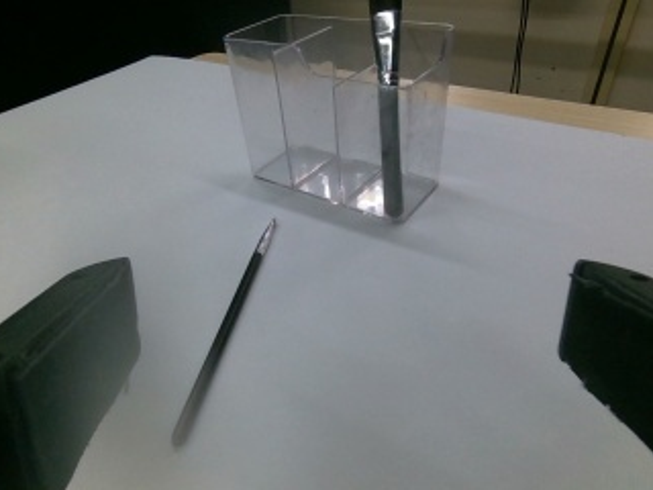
Question: closest to cam between the surface at (394,139) and the surface at (521,148)?
Answer: surface at (394,139)

Question: closest to cam between the loose brush located at (223,329) and the surface at (519,139)?
Answer: loose brush located at (223,329)

Question: closest to cam between the surface at (64,444) and the surface at (572,94)?
Answer: surface at (64,444)

Question: closest to cam between the surface at (474,366) and the surface at (9,297)?
Answer: surface at (474,366)

Question: The surface at (519,139) and the surface at (474,366): distance, in millimetres? Roughly is fine. Digits only.
Answer: 218

